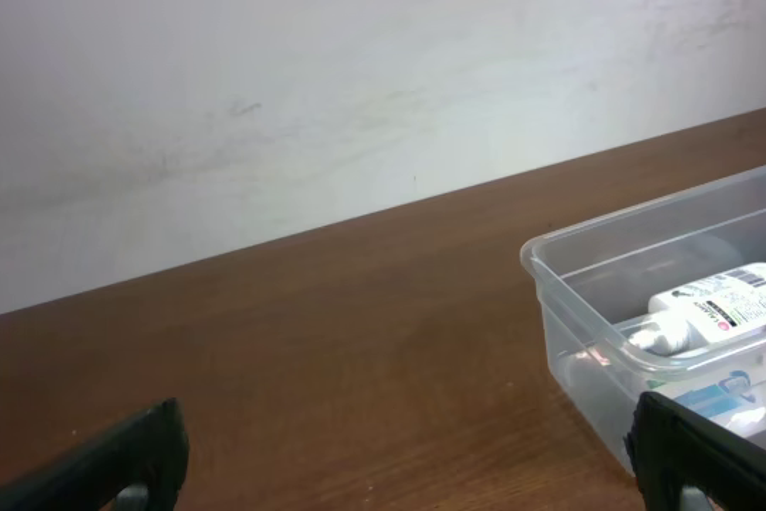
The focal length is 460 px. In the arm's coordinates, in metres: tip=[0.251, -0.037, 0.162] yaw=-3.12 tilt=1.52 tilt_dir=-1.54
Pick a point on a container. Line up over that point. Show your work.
Container: pixel (756, 217)
Where the gripper would land: below the image
Offset right in the image: about 0.245 m
Offset up in the image: about 0.253 m
Image right, in the arm's axes = (cos(yaw), sin(yaw)) = (cos(-3.12), sin(-3.12)) = (-1.000, -0.022)
Image up, in the arm's axes = (-sin(yaw), cos(yaw)) = (0.022, -1.000)
Move = offset right * image right + offset up * image up = 0.245 * (-1.000, -0.022) + 0.253 * (0.022, -1.000) = (-0.239, -0.258) m
Goal = tip + move = (0.251, -0.037) + (-0.239, -0.258) = (0.012, -0.295) m
Distance to move = sqrt((-0.239)^2 + (-0.258)^2) = 0.352 m
Lined up before moving (within 0.02 m)? 0.352 >= 0.02, so no
